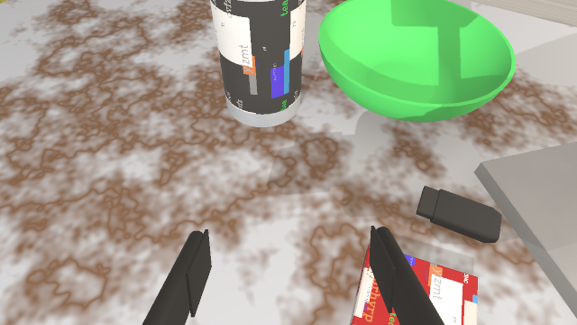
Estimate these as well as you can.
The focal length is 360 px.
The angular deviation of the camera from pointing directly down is 38 deg.
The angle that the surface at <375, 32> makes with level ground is 46 deg.
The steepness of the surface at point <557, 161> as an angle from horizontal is 0 deg.
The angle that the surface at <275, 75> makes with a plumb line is 0 deg.
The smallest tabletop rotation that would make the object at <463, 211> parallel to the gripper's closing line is 26 deg.
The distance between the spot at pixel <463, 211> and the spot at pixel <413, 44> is 0.185 m.
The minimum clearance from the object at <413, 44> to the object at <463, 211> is 0.048 m.
